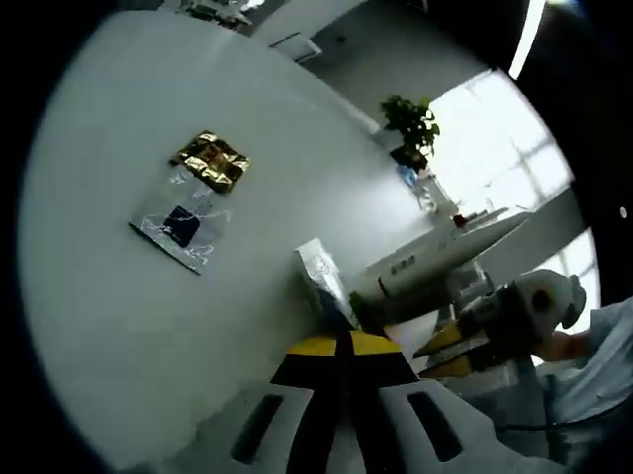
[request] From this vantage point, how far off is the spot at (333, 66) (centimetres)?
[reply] That's 202.7 centimetres.
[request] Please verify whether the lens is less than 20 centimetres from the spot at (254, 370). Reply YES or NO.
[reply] YES
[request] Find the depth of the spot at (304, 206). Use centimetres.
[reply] The camera is 21.9 centimetres from the spot at (304, 206).
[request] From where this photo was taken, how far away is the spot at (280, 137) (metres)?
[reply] That's 0.254 metres.
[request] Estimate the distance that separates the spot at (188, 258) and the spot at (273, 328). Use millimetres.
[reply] Just about 71 millimetres.
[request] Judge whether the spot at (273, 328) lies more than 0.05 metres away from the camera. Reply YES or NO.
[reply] YES
